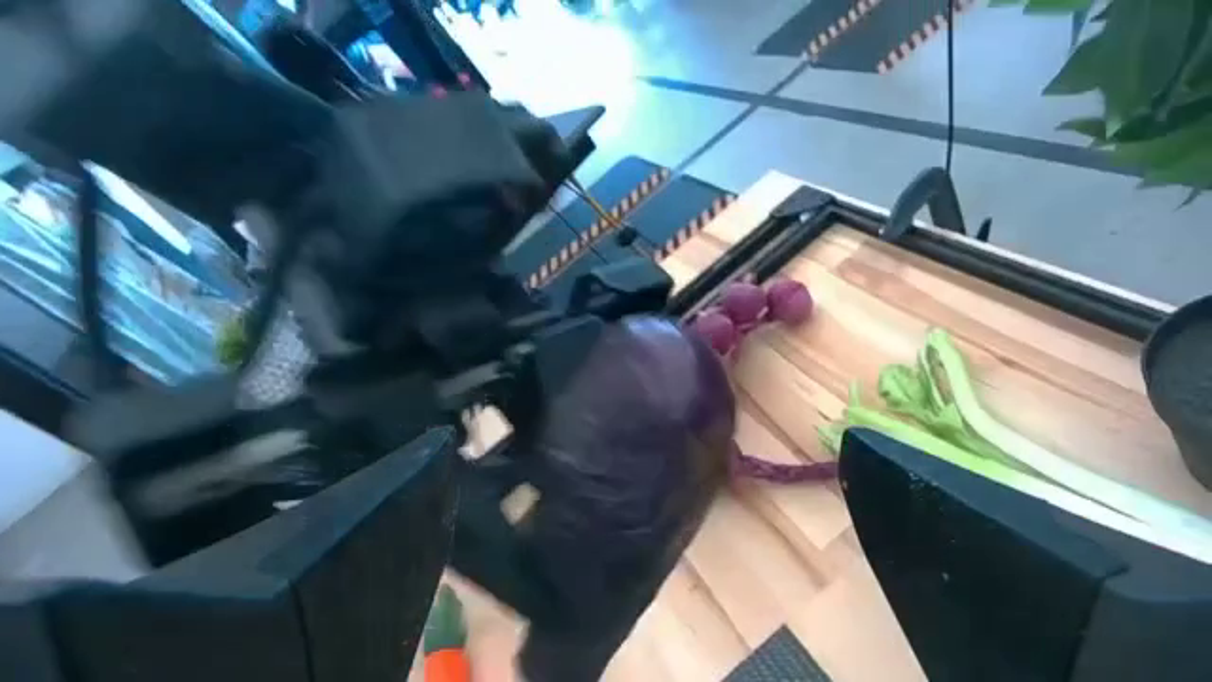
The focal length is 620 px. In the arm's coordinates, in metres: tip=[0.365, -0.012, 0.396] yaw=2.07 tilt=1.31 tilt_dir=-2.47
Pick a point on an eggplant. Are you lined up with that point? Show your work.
Eggplant: at (635, 446)
Going straight down, the gripper lands: below the picture
Error right in the picture ~ -0.025 m
Error up in the picture ~ 0.038 m
Picture right, in the arm's axes = (cos(yaw), sin(yaw)) = (cos(2.07), sin(2.07)) = (-0.479, 0.878)
Picture up, in the arm's axes = (-sin(yaw), cos(yaw)) = (-0.878, -0.479)
Move = error right * picture right + error up * picture up = -0.025 * (-0.479, 0.878) + 0.038 * (-0.878, -0.479) = (-0.021, -0.040) m
New position = tip + move = (0.365, -0.012) + (-0.021, -0.040) = (0.344, -0.052) m
Length of the move = sqrt((-0.021)**2 + (-0.040)**2) = 0.045 m
Lined up (within 0.02 m)? 0.045 >= 0.02, so no
